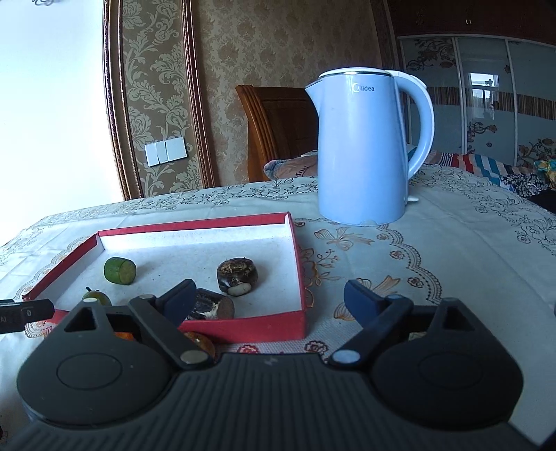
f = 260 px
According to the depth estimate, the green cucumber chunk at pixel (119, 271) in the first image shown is 10.5 inches from the camera.
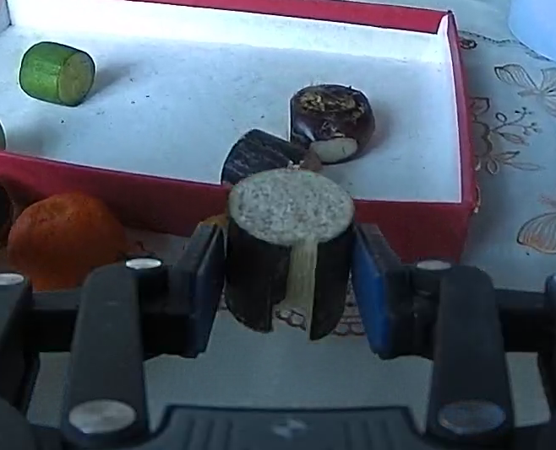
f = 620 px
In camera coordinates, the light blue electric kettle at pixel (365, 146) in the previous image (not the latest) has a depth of 13.4 inches.
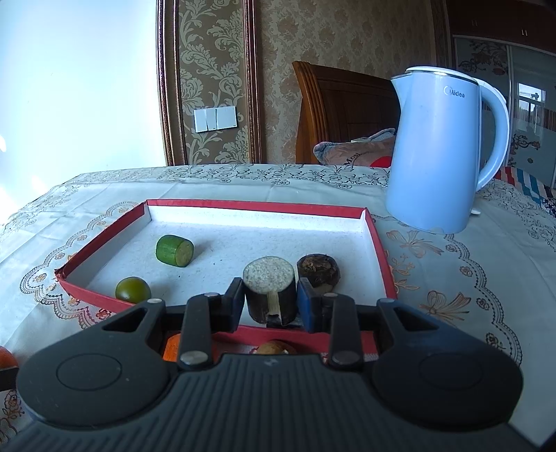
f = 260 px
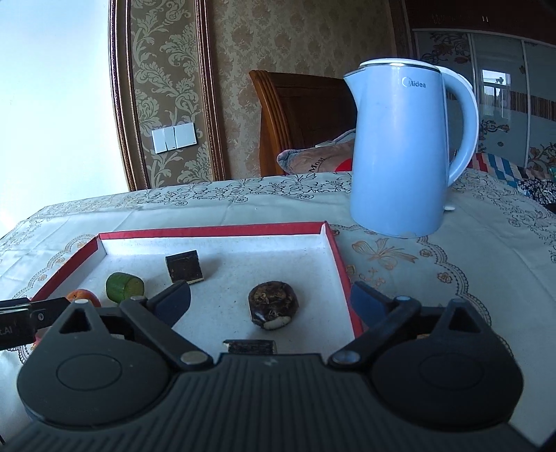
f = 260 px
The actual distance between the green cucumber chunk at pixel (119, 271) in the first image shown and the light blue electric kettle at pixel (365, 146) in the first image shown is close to 14.2 inches.
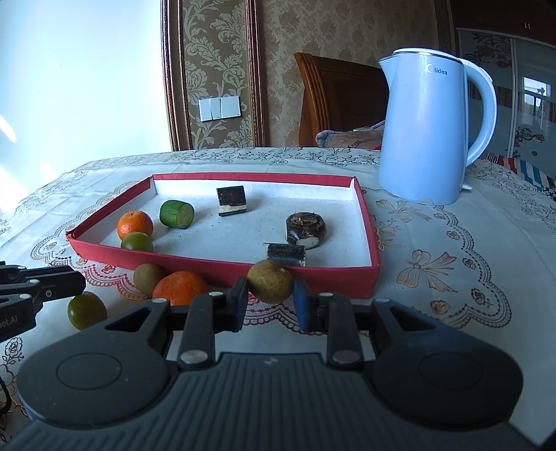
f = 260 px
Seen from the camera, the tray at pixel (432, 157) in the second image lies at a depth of 11.7 inches.
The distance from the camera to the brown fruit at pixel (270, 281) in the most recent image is 5.5 inches.
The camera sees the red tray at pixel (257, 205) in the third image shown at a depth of 13.3 inches.
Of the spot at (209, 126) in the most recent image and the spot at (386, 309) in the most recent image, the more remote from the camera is the spot at (209, 126) in the most recent image.
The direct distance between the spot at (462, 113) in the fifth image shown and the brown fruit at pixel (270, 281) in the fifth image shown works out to 14.7 inches.
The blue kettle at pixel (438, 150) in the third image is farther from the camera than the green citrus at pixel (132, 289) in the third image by 3.5 inches.
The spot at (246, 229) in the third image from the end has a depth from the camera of 13.3 inches.
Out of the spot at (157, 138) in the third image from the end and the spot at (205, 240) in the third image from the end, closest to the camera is the spot at (205, 240) in the third image from the end.
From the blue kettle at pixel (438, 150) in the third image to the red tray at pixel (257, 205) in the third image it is 10.3 inches.
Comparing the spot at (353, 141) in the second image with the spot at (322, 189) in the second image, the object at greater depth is the spot at (353, 141) in the second image.
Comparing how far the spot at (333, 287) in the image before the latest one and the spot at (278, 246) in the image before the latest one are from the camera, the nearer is the spot at (333, 287) in the image before the latest one.
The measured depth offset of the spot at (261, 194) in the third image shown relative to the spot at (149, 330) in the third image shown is 15.4 inches.
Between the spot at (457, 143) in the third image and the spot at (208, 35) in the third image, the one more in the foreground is the spot at (457, 143) in the third image.
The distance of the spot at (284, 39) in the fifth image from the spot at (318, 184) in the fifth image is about 42.9 inches.
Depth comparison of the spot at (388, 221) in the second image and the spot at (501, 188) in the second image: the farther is the spot at (501, 188) in the second image.
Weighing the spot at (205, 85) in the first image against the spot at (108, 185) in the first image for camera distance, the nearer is the spot at (108, 185) in the first image.
